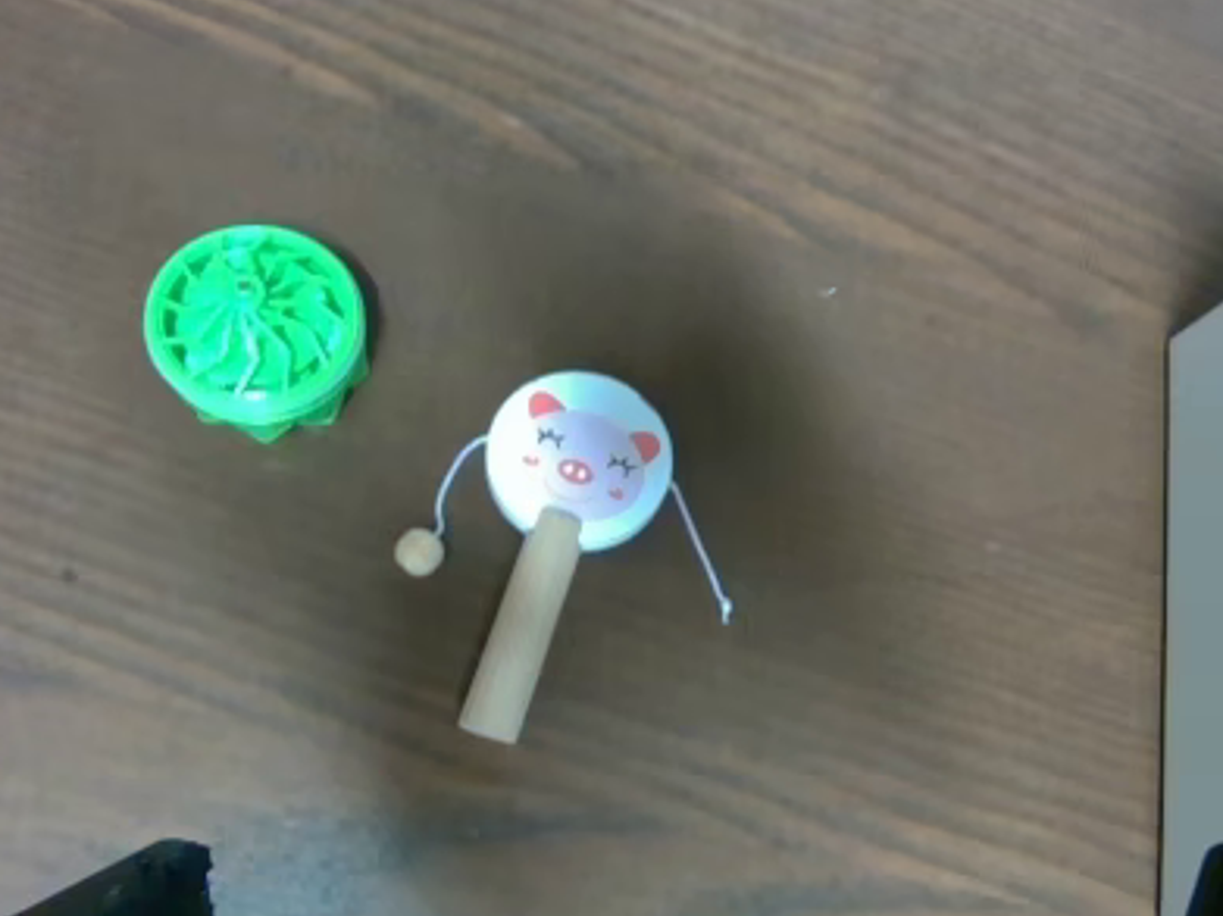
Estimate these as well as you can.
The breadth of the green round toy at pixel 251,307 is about five centimetres.
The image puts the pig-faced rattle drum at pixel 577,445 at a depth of twenty-seven centimetres.
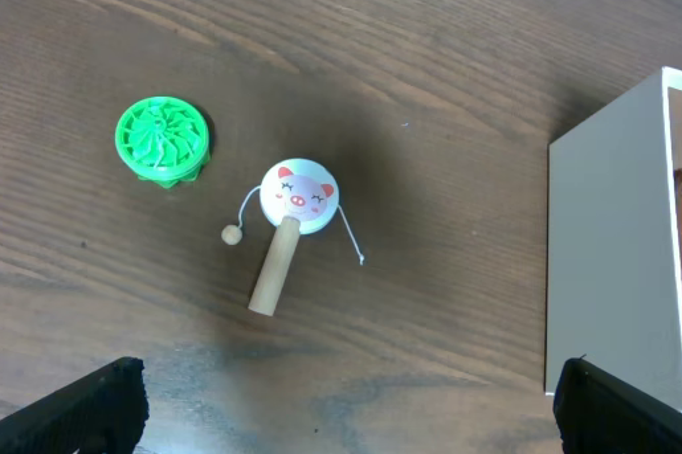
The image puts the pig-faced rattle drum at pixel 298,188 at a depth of twenty-seven centimetres.
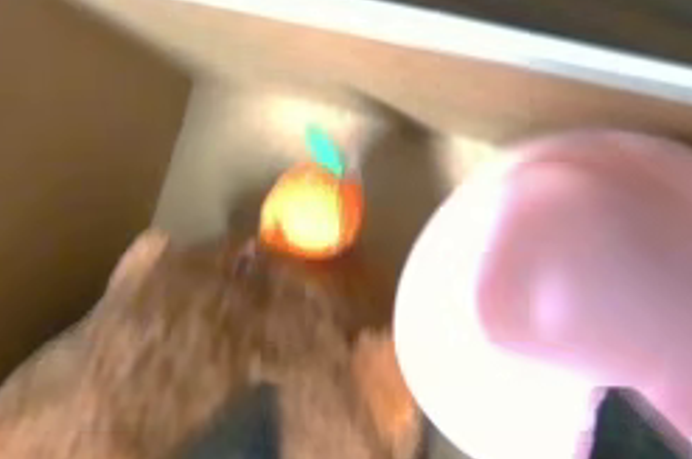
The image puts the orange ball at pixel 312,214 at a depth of eighteen centimetres.
